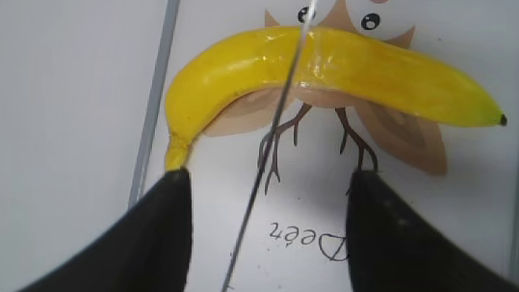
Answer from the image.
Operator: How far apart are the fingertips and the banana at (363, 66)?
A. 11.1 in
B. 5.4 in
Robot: B
